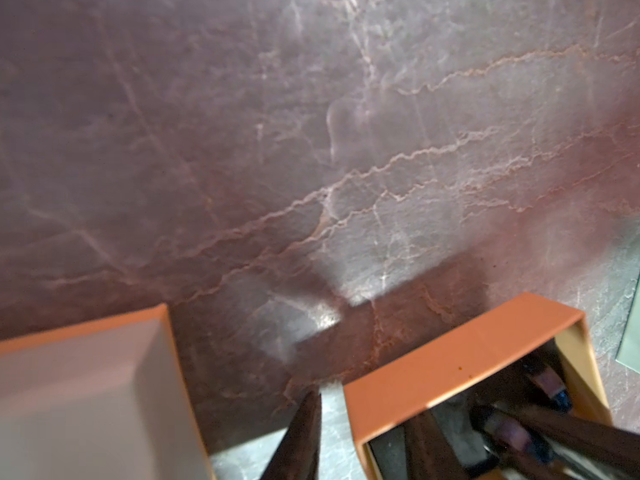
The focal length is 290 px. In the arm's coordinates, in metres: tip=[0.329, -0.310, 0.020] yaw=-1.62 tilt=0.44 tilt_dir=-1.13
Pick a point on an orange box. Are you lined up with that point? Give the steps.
Orange box: pixel (409, 385)
Going straight down, the gripper lands at: (354, 388)
Offset right in the picture ≈ 0.010 m
Offset up in the picture ≈ 0.012 m
Picture right, in the arm's axes = (cos(yaw), sin(yaw)) = (cos(-1.62), sin(-1.62)) = (-0.049, -0.999)
Picture up, in the arm's axes = (-sin(yaw), cos(yaw)) = (0.999, -0.049)
Move = offset right × picture right + offset up × picture up = 0.010 × (-0.049, -0.999) + 0.012 × (0.999, -0.049) = (0.011, -0.011) m
Target = tip + move = (0.329, -0.310) + (0.011, -0.011) = (0.340, -0.321) m
Length of the move = √(0.011² + (-0.011)²) = 0.016 m
Lined up (within 0.02 m)? 0.016 < 0.02, so yes
